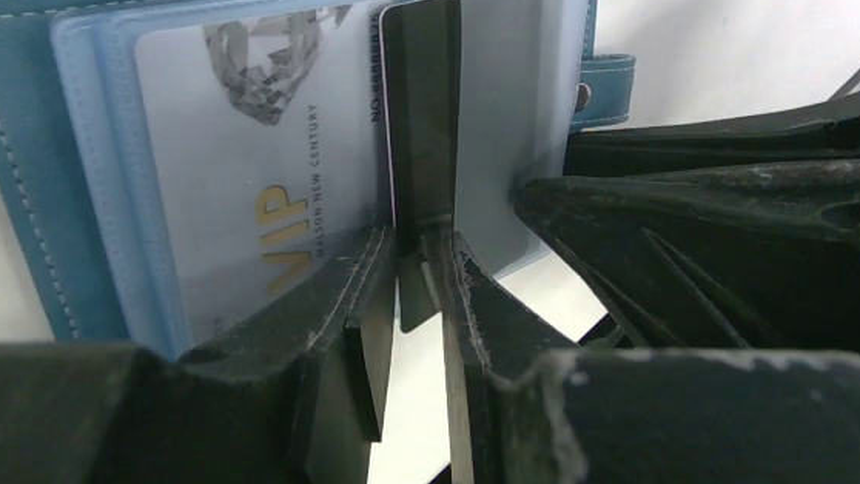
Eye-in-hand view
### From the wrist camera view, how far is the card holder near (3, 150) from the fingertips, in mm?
86 mm.

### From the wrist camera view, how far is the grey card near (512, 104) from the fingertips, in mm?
44 mm.

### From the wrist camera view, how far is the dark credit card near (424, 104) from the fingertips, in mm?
33 mm.

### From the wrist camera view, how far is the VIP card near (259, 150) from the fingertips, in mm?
45 mm.

